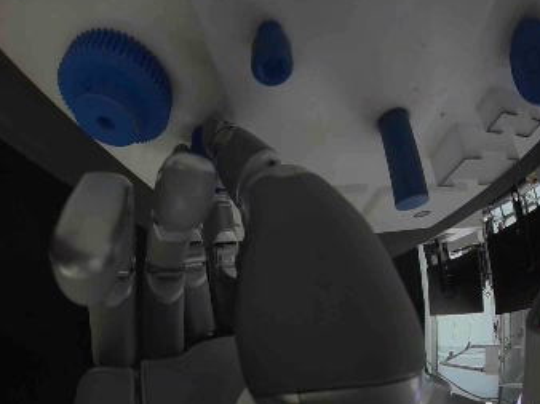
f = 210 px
Measured from the camera, the blue peg is 57 mm away.
Measured from the camera, the blue gear is 78 mm away.
The blue gear lies at a distance from the blue peg of about 68 mm.
The actual length of the blue peg is close to 18 mm.
